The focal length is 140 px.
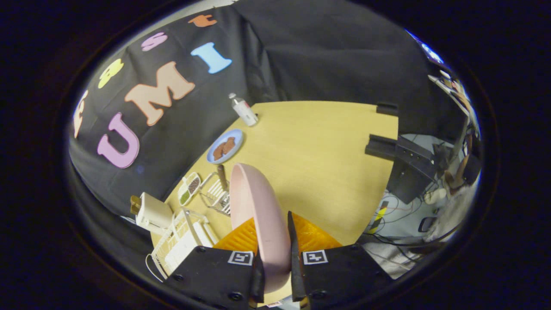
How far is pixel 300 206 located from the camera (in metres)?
0.278

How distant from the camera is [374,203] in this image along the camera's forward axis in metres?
0.201

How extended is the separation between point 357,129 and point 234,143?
0.502m

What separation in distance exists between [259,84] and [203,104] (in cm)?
44.6

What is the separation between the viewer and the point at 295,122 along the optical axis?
1.738 feet

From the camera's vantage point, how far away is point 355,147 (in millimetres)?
312

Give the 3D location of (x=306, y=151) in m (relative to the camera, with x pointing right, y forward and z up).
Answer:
(0.074, 0.387, 0.029)

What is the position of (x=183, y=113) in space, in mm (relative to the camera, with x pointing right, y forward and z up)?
(-577, 653, 325)

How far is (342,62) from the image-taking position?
54.2cm

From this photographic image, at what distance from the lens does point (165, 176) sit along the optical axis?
679mm

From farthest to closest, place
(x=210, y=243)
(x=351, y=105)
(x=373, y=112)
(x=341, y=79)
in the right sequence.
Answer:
(x=341, y=79)
(x=351, y=105)
(x=373, y=112)
(x=210, y=243)

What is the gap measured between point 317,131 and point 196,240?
0.472 m

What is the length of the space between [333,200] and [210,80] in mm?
961

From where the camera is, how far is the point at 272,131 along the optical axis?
558 millimetres

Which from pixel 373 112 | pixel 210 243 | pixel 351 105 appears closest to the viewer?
pixel 210 243

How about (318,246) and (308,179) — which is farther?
(308,179)

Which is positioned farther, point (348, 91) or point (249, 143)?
point (348, 91)

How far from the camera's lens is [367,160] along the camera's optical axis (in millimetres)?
268

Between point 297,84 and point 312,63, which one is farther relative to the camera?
point 297,84

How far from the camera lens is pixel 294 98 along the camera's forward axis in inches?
42.44

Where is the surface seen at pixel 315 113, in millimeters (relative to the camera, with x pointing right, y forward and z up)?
(140, 512, 211)

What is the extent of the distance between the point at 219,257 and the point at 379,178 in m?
0.288

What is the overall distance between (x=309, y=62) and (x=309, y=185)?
35.03 inches
